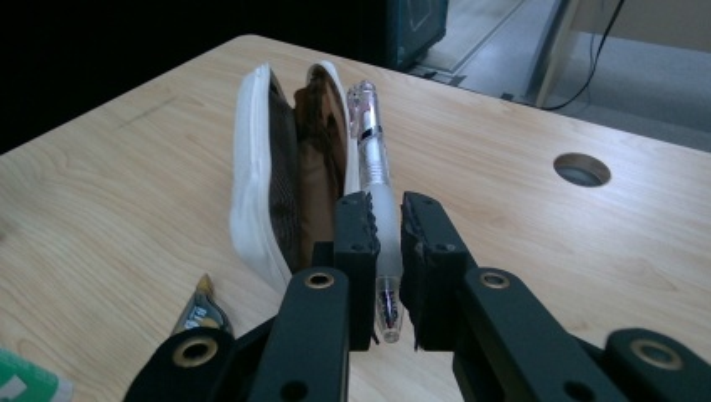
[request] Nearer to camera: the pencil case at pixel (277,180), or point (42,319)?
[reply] It's the pencil case at pixel (277,180).
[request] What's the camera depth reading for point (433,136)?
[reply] Maybe 395 mm.
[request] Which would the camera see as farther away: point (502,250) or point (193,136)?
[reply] Point (193,136) is the more distant one.
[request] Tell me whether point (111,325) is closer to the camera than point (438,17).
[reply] yes
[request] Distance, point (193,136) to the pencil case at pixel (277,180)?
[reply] I get 256 mm.
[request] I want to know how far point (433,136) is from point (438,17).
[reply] roughly 1668 mm
